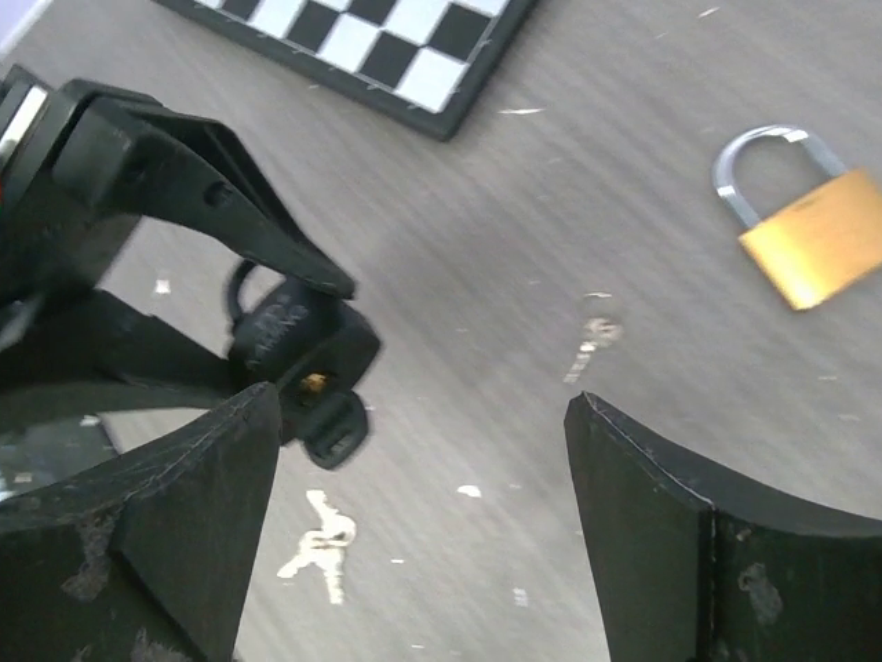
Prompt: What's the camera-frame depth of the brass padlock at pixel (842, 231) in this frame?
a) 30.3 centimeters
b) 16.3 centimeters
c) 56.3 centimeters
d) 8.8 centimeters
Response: a)

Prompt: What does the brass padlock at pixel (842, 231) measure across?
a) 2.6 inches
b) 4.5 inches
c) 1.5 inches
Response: a)

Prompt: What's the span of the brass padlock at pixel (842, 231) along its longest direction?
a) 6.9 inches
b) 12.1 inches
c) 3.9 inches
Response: c)

